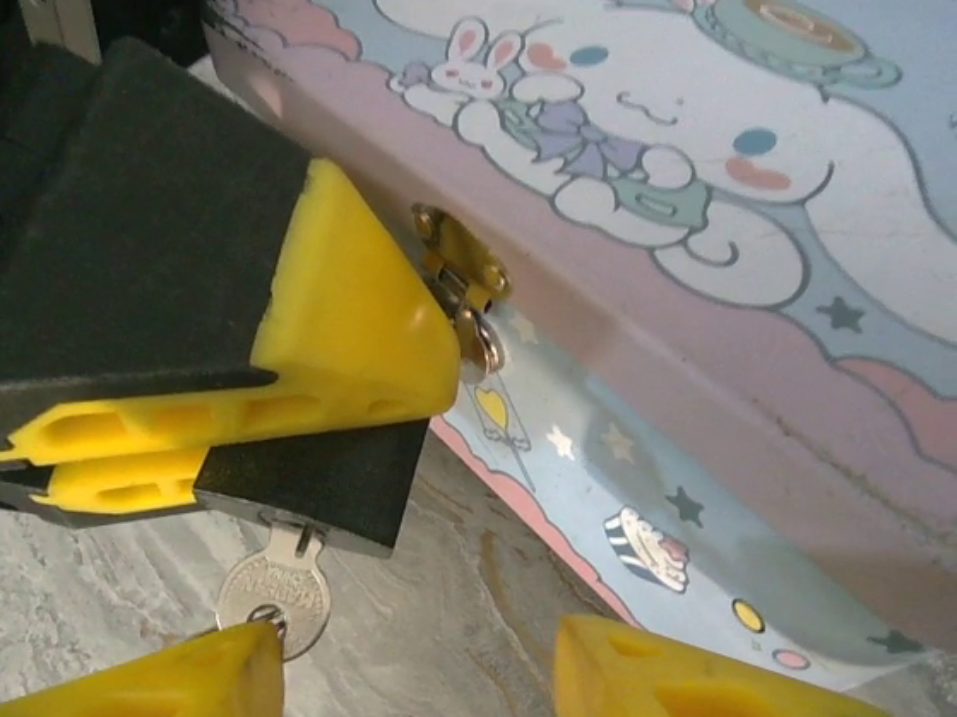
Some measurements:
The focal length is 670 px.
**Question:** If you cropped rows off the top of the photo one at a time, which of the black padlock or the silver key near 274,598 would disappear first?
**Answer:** the black padlock

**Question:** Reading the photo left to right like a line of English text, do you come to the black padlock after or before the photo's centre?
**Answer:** before

